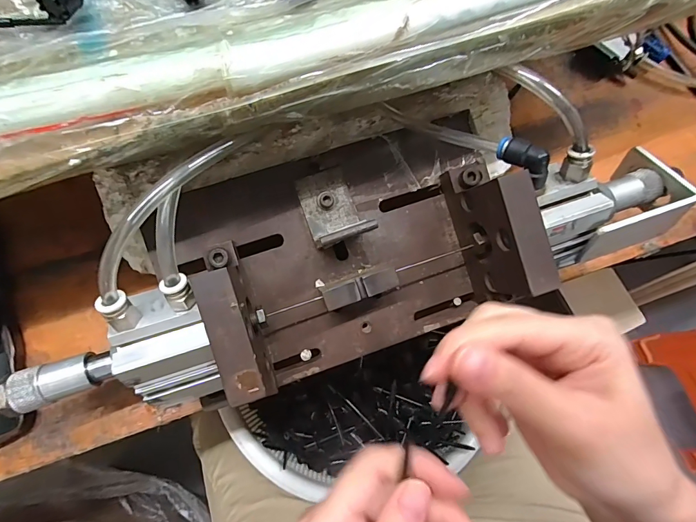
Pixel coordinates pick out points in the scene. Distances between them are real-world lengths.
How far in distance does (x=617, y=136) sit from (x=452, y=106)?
0.185m

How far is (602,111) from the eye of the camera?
14.69 inches

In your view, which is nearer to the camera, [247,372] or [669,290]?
[247,372]

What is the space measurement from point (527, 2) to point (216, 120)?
0.170m

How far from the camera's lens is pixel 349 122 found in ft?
0.946

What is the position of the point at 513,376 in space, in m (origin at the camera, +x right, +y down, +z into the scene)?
(0.067, 0.047, 0.157)

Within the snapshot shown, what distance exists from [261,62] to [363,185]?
11.8 centimetres

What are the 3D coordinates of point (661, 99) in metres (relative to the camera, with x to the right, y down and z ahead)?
(0.302, -0.156, 0.381)

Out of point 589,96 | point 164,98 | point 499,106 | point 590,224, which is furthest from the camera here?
point 589,96

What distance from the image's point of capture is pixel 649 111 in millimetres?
374

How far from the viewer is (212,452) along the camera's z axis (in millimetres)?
499

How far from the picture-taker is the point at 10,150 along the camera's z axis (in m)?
0.165

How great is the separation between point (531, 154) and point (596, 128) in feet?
0.675

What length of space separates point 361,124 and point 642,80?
0.982 feet

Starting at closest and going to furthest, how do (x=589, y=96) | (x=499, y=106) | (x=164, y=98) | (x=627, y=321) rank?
(x=164, y=98), (x=499, y=106), (x=589, y=96), (x=627, y=321)

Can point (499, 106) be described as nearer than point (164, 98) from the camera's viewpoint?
No

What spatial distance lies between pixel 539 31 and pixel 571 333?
6.33 inches

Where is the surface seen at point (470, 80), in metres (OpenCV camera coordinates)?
(0.095, -0.141, 0.303)

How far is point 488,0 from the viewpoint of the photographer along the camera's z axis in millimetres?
196

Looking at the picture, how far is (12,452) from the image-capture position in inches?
10.18

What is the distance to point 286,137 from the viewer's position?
0.281 m

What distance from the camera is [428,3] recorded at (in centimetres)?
19.0
